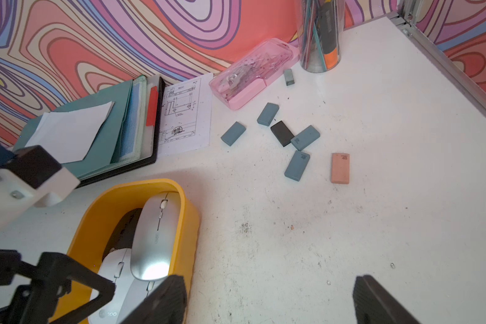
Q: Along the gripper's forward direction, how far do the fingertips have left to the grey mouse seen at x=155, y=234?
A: 5.6 inches more.
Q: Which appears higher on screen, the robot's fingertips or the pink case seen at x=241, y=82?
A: The pink case seen at x=241, y=82 is higher in the photo.
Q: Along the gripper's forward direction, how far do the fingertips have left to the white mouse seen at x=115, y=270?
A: 4.9 inches more.
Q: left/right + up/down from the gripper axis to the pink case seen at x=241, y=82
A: Aligning the claw with the pink case seen at x=241, y=82 in the gripper's frame takes 3.0 inches to the left and 1.8 inches up.
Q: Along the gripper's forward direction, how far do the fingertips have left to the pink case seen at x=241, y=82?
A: 16.6 inches more.
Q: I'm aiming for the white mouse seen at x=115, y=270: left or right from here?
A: Left for the white mouse seen at x=115, y=270.
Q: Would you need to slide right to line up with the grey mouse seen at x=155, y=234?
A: No.
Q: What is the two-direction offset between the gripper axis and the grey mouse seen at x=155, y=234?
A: To line the gripper up with the grey mouse seen at x=155, y=234 in its own frame, it should move 6.1 inches to the left and 4.0 inches down.
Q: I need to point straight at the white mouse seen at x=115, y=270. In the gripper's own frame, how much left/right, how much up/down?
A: You'd move 8.3 inches to the left and 5.8 inches down.
